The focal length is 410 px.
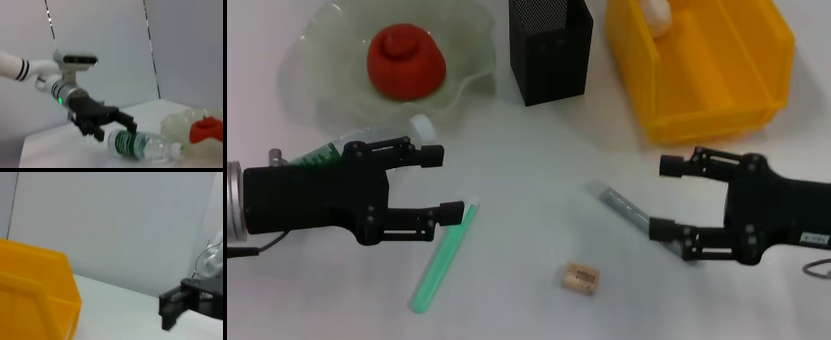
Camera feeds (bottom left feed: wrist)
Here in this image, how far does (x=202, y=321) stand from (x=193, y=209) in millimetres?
232

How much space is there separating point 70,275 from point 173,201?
1.330 ft

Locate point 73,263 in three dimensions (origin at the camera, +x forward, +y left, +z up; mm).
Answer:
(905, 84, -16)

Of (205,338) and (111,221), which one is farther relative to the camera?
(111,221)

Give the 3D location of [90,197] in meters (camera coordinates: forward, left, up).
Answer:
(0.875, 0.045, 0.125)

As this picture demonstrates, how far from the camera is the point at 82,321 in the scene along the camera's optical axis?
63.5 centimetres

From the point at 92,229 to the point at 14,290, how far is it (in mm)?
507

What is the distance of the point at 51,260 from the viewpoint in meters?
0.514

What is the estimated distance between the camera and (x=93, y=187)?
0.870 meters

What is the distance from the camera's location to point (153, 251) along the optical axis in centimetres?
87.9

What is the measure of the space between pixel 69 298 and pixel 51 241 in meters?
0.394

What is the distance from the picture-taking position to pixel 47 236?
0.902 meters

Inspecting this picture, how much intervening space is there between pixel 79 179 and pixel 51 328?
1.733 ft

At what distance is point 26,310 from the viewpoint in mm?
397

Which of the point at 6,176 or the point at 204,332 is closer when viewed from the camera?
the point at 204,332

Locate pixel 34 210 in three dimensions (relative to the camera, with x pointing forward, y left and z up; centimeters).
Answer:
(89.4, 17.1, 10.1)

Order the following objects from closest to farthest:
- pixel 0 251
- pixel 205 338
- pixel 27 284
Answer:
1. pixel 27 284
2. pixel 0 251
3. pixel 205 338

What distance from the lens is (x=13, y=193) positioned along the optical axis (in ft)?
2.920

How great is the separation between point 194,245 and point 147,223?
10.7 centimetres

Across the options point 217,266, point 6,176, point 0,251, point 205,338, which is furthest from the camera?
point 217,266

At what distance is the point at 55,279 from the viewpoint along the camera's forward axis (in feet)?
1.707

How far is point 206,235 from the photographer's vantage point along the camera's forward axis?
2.440m
